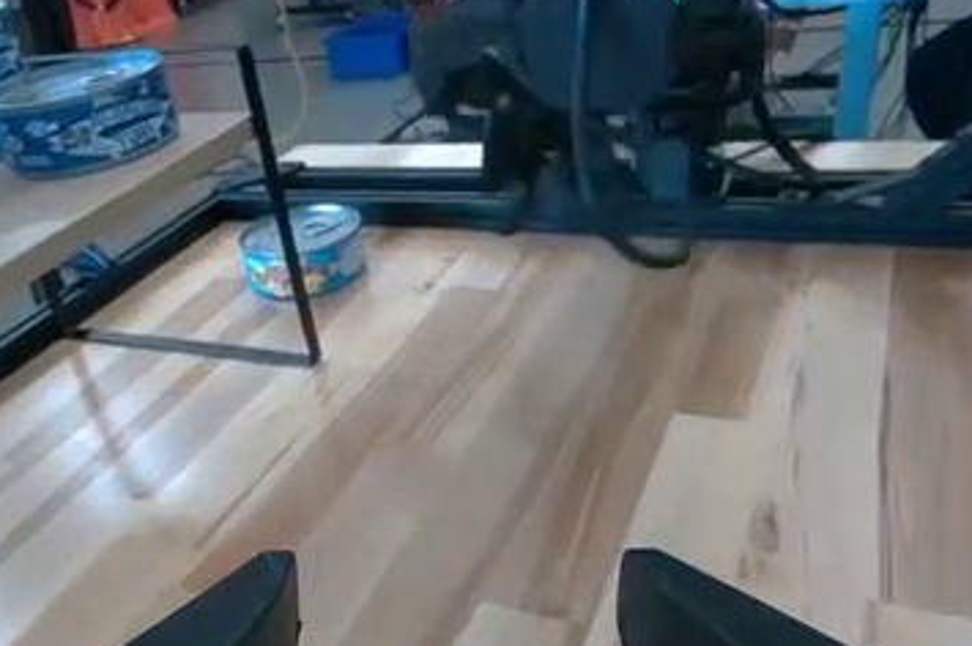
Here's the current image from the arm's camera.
<question>Turning the photo upside down by spinning it 180 degrees, on which side would the blue-labelled tin at [83, 113] appear, right or left?</question>
<answer>right</answer>
<question>Pushing it away from the image centre, which direction does the blue-labelled tin at [83, 113] go: left or right?</question>
<answer>left</answer>
